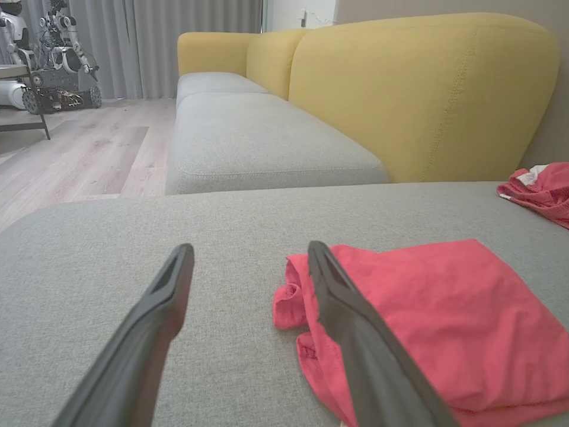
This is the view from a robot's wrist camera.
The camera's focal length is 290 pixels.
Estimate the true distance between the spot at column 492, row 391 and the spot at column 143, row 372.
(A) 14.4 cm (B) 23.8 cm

B

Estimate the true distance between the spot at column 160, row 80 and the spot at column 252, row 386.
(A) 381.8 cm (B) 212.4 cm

A

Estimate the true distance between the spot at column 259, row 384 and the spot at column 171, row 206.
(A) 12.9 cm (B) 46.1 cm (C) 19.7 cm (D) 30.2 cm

D

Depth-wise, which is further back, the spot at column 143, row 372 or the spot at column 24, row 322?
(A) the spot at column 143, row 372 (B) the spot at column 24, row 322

B

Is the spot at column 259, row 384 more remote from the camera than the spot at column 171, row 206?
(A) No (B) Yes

A

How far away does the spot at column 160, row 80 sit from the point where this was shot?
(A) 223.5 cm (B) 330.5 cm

B

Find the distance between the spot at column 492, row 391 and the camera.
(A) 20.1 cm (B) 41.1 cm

A

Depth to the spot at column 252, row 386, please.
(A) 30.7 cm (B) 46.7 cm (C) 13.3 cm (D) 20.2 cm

D

